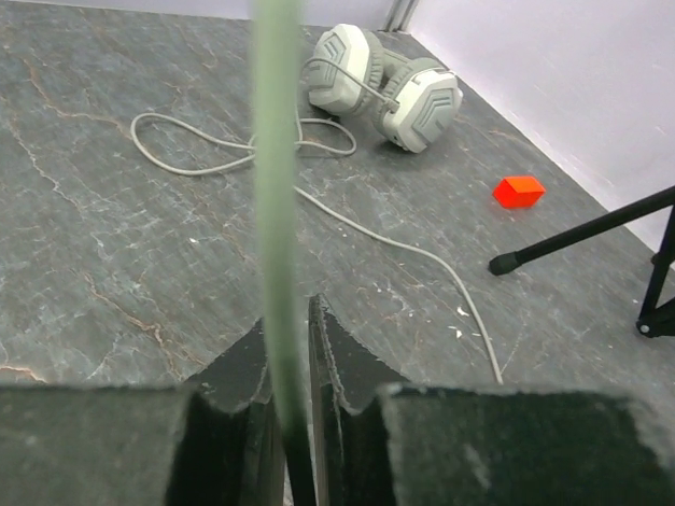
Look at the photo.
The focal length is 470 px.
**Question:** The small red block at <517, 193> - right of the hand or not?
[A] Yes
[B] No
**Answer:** A

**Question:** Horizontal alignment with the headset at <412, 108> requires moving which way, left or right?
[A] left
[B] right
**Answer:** B

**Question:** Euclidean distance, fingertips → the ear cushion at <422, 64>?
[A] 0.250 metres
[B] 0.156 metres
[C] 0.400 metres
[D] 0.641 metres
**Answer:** C

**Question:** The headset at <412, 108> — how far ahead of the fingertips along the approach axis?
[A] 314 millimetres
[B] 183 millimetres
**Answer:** A

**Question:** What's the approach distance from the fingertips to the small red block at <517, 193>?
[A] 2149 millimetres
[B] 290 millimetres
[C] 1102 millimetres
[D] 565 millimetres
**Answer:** B

